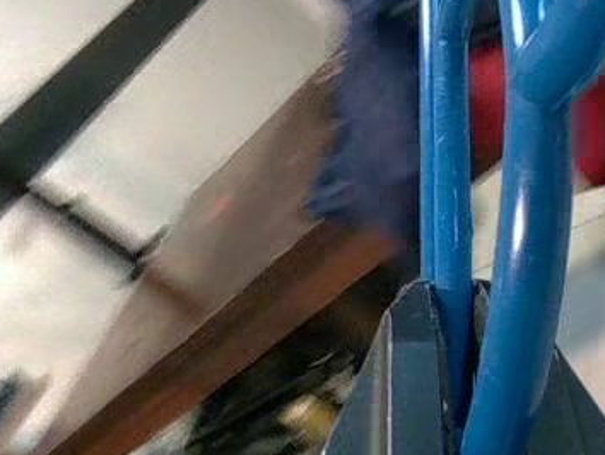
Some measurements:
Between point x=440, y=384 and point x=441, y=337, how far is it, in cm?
0.9 centimetres
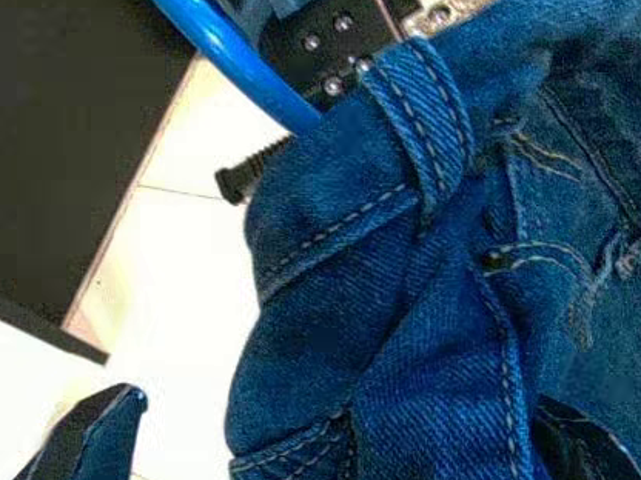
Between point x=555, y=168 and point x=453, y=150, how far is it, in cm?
2.9 centimetres
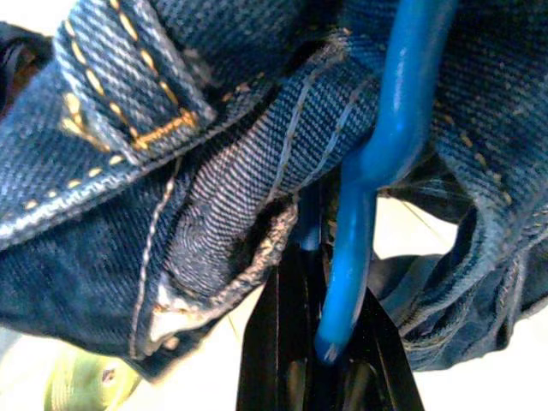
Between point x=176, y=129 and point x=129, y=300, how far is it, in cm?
4.9 centimetres
